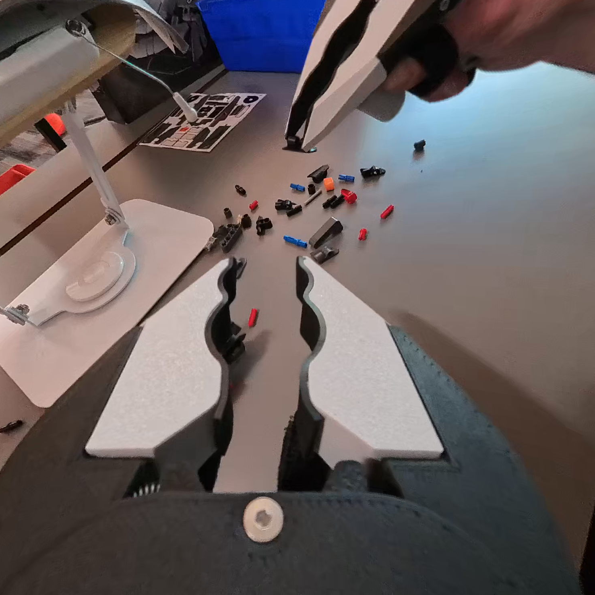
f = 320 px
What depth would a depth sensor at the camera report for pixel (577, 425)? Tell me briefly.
The depth is 183 millimetres.

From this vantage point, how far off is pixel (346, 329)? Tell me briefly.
94 millimetres or so.

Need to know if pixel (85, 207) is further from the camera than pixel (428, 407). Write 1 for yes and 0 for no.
1

